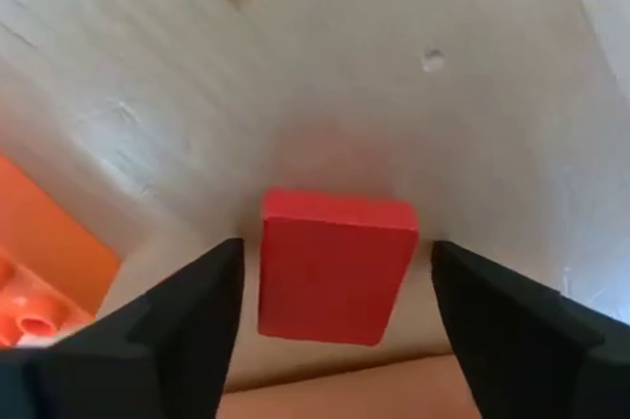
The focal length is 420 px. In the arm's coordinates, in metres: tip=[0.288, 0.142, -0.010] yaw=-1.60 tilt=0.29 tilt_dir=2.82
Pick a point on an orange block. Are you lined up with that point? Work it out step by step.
Orange block: pixel (0, 266)
Where the gripper would land: (343, 252)
Gap right in the image ~ -0.076 m
Gap up in the image ~ 0.010 m (as if seen from straight overhead; perspective puts the point's pixel below the landing spot)
Image right, in the arm's axes = (cos(yaw), sin(yaw)) = (cos(-1.60), sin(-1.60)) = (-0.029, -1.000)
Image up, in the arm's axes = (-sin(yaw), cos(yaw)) = (1.000, -0.029)
Move = gap right * image right + gap up * image up = -0.076 * (-0.029, -1.000) + 0.010 * (1.000, -0.029) = (0.012, 0.076) m
New position = tip + move = (0.288, 0.142) + (0.012, 0.076) = (0.300, 0.218) m
Distance to move = sqrt(0.012**2 + 0.076**2) = 0.077 m
Lined up (within 0.02 m)? 0.077 >= 0.02, so no
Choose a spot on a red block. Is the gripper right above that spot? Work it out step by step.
Red block: pixel (340, 240)
Where the gripper would land: (343, 252)
Gap right in the image ~ -0.002 m
Gap up in the image ~ 0.018 m
Image right, in the arm's axes = (cos(yaw), sin(yaw)) = (cos(-1.60), sin(-1.60)) = (-0.029, -1.000)
Image up, in the arm's axes = (-sin(yaw), cos(yaw)) = (1.000, -0.029)
Move = gap right * image right + gap up * image up = -0.002 * (-0.029, -1.000) + 0.018 * (1.000, -0.029) = (0.018, 0.001) m
New position = tip + move = (0.288, 0.142) + (0.018, 0.001) = (0.306, 0.143) m
Distance to move = sqrt(0.018**2 + 0.001**2) = 0.018 m
Lined up (within 0.02 m)? 0.018 < 0.02, so yes
